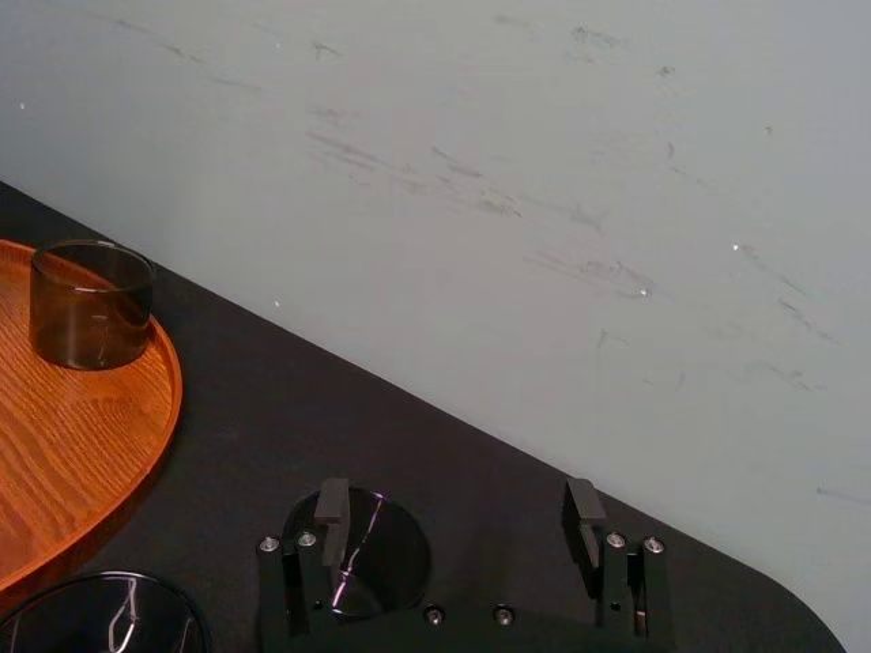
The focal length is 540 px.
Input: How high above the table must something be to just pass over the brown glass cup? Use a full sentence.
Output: Measured up from the table, the highest point of the brown glass cup is at 2.4 in.
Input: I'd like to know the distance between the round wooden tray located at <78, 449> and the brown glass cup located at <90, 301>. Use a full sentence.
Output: Taking depth into account, the round wooden tray located at <78, 449> and the brown glass cup located at <90, 301> are 3.4 in apart.
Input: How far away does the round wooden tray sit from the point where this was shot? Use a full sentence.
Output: Seen from the camera, the round wooden tray lies at a depth of 11.0 in.
